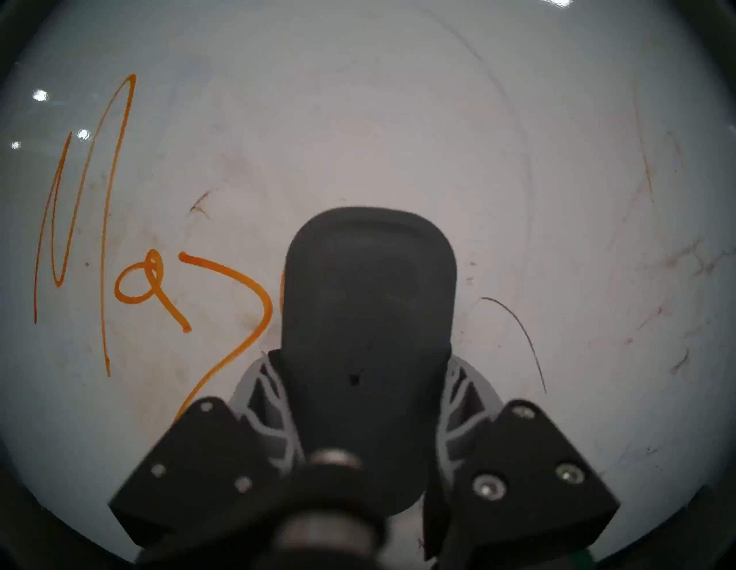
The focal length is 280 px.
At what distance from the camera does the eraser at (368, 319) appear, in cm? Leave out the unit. 9.6
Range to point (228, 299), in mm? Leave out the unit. 116
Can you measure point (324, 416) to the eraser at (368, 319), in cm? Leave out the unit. 4.2
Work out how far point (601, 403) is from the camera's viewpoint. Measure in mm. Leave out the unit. 123
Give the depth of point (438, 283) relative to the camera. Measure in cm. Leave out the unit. 9.8
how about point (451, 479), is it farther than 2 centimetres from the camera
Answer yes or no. Yes.
